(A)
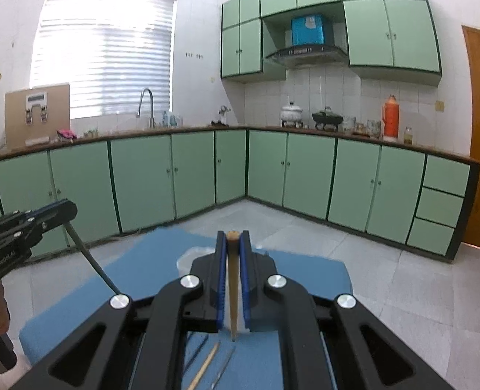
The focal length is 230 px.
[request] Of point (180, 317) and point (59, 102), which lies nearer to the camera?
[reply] point (180, 317)
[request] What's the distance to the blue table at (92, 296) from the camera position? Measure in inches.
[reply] 15.2
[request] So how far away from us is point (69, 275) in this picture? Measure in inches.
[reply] 41.4
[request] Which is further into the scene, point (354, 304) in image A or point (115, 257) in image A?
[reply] point (115, 257) in image A
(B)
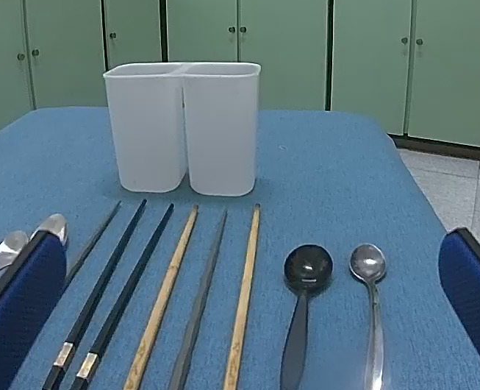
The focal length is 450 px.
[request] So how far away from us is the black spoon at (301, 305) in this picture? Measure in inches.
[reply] 11.5
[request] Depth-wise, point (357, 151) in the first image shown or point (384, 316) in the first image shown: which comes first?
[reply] point (384, 316) in the first image shown
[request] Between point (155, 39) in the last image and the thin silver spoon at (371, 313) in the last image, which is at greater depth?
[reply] point (155, 39) in the last image
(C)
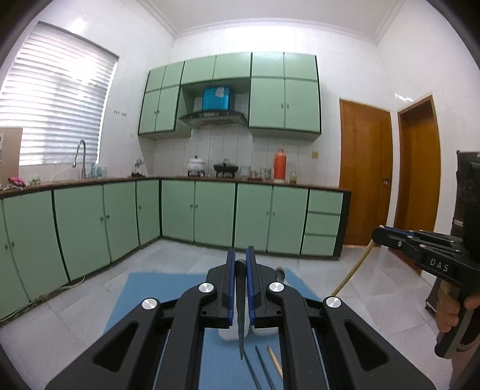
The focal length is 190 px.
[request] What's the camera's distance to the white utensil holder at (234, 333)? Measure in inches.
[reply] 12.3
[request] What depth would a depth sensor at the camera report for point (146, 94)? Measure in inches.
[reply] 79.3
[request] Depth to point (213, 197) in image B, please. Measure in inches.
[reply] 17.7
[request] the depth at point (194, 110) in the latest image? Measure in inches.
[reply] 92.4
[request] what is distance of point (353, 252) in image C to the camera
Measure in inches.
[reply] 78.0
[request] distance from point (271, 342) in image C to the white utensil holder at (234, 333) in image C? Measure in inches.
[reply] 3.3
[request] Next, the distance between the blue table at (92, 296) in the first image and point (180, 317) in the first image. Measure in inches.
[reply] 18.9
